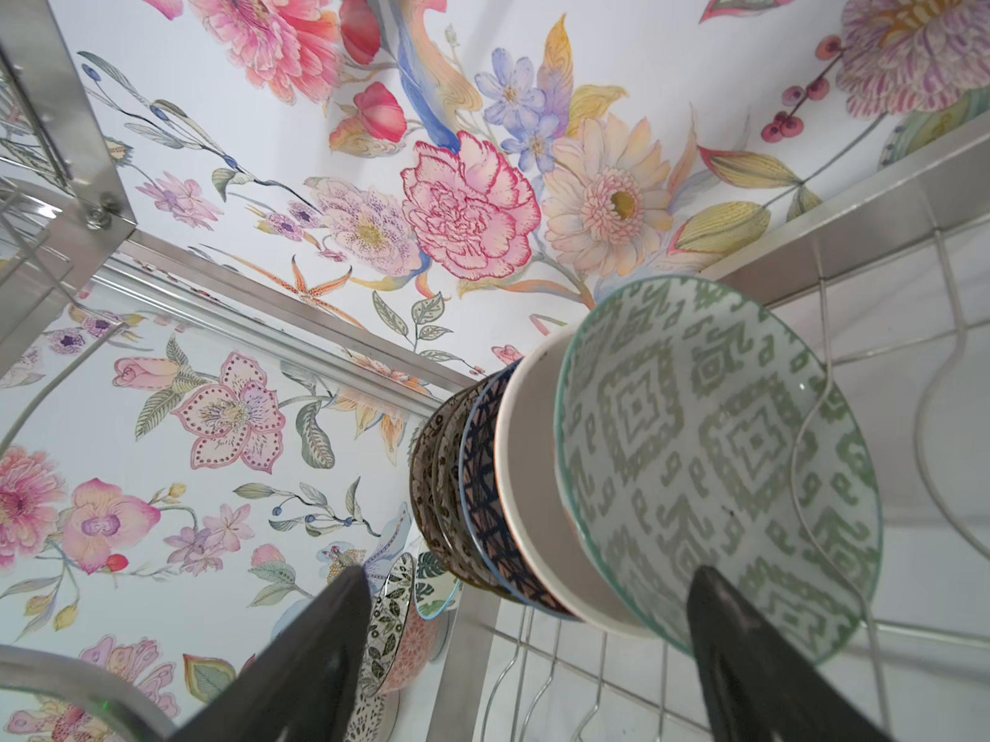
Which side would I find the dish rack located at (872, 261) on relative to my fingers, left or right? Right
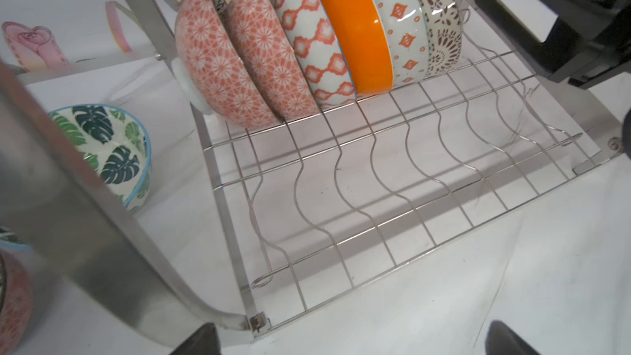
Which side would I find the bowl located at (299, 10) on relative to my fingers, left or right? Left
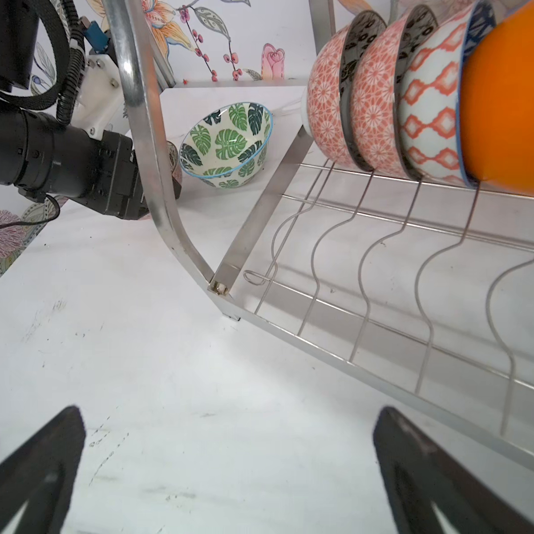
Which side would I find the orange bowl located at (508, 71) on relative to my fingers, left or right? Right
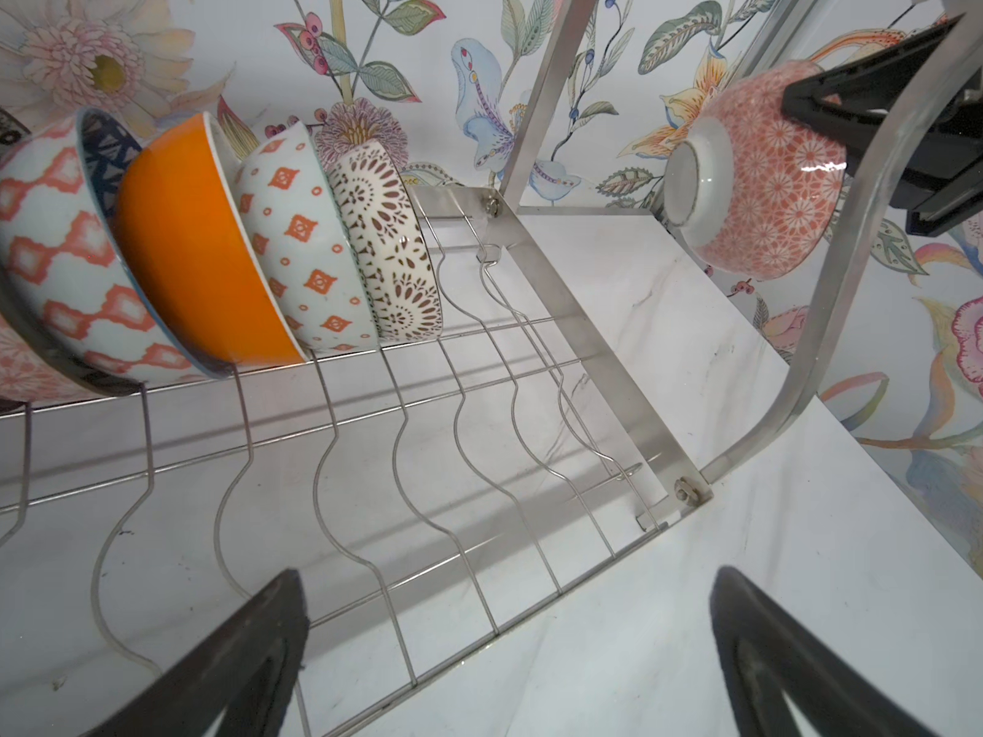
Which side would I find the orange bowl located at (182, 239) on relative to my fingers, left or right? Left
